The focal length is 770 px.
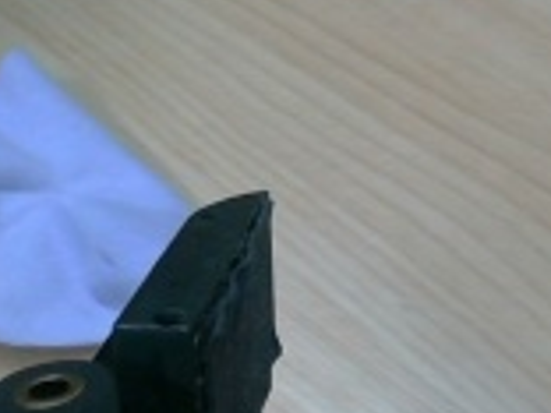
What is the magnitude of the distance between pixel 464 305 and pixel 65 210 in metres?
0.12

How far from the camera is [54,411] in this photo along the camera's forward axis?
68mm

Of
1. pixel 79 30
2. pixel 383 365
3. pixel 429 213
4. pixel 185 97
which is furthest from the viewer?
pixel 79 30

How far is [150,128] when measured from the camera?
0.883ft

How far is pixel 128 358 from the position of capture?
73 millimetres

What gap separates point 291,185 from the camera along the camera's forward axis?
242 mm

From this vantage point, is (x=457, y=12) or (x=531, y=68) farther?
(x=457, y=12)

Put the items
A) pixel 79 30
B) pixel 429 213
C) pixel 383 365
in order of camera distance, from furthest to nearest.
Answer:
1. pixel 79 30
2. pixel 429 213
3. pixel 383 365

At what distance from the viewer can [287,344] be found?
8.13 inches

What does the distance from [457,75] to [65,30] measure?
0.507 ft

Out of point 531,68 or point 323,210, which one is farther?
point 531,68

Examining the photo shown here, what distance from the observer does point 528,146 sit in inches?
9.29

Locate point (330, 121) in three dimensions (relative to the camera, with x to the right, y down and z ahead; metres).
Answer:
(0.019, -0.028, 0.258)

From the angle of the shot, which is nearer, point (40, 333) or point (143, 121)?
point (40, 333)

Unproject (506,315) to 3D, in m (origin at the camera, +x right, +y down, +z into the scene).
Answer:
(0.062, 0.029, 0.200)

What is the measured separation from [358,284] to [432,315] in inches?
0.90

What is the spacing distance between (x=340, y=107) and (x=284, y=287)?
7.3 cm

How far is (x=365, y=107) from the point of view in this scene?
25.9 cm

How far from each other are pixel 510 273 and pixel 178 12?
0.570 ft

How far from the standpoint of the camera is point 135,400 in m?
0.07

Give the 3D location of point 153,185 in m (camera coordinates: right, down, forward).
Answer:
(-0.035, -0.006, 0.237)

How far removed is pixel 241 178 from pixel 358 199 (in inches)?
1.53

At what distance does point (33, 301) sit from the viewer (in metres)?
0.22
